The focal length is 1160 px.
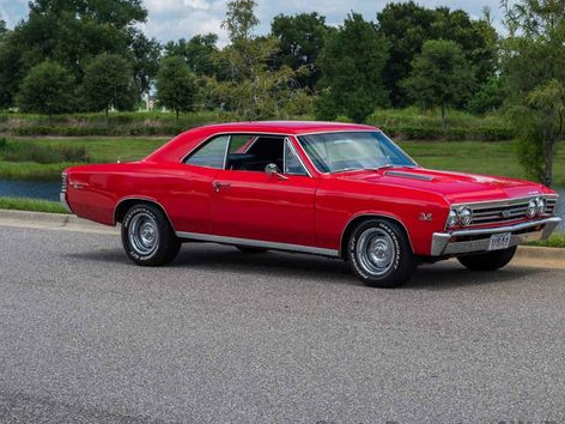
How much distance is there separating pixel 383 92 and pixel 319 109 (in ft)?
35.4

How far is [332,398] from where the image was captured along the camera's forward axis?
21.8ft

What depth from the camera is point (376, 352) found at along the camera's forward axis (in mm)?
7855

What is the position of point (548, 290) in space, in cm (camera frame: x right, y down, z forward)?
(239, 70, 1037)

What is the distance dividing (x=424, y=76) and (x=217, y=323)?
57725 mm

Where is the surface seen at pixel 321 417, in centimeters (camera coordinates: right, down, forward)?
(21, 110, 623)

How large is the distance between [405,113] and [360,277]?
189 ft

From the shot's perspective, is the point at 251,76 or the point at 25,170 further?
the point at 25,170

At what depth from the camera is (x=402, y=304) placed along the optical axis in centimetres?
976

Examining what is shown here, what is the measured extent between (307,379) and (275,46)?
29950 mm

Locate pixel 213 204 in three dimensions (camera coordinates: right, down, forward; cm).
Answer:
(-70, -8, 1181)

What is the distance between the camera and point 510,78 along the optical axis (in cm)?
2894

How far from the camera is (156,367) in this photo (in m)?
7.52

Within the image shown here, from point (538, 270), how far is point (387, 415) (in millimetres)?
5850

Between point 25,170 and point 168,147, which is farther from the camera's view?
point 25,170

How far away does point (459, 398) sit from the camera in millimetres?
6609

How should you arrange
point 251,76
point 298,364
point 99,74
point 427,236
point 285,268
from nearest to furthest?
point 298,364 → point 427,236 → point 285,268 → point 251,76 → point 99,74

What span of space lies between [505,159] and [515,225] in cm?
3559

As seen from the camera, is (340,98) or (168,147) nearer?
(168,147)

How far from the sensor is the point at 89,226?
15.9 meters

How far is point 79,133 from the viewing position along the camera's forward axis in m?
70.9

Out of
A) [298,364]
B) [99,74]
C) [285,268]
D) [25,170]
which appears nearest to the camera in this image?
[298,364]

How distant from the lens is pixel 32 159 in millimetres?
51474
